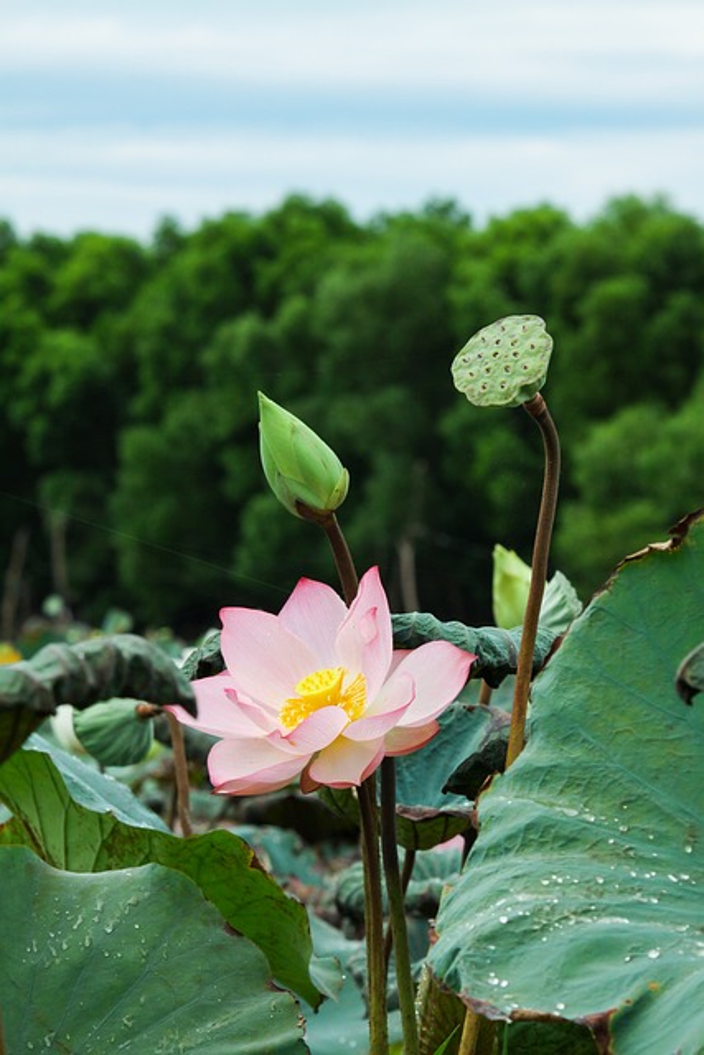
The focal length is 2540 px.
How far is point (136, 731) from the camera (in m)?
2.37
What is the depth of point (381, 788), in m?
1.84
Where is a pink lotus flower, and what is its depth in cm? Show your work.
Pixel: (319, 693)
Endpoints: (183, 722), (474, 656)
Apparent size = sqrt((474 - 183)^2 + (722 - 656)^2) = 298 px
True size: about 21.8 cm
Depth = focal length * true size / apparent size = 2540 * 21.8 / 298 = 185.8 cm
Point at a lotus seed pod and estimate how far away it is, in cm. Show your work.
Pixel: (505, 361)
Endpoints: (465, 394), (546, 330)
Apparent size = sqrt((546 - 465)^2 + (394 - 330)^2) = 103 px
True size: about 7.3 cm
Depth = focal length * true size / apparent size = 2540 * 7.3 / 103 = 180.0 cm
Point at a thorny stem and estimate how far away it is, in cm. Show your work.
Pixel: (548, 429)
Endpoints: (478, 1052), (543, 399)
Apparent size = sqrt((543 - 478)^2 + (1052 - 399)^2) = 656 px
True size: about 46.5 cm
Depth = focal length * true size / apparent size = 2540 * 46.5 / 656 = 180.0 cm
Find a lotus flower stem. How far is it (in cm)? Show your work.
Pixel: (366, 834)
Endpoints: (332, 513), (386, 1052)
Apparent size = sqrt((386 - 332)^2 + (1052 - 513)^2) = 542 px
True size: about 38.4 cm
Depth = focal length * true size / apparent size = 2540 * 38.4 / 542 = 180.0 cm
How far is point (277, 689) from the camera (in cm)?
191.8
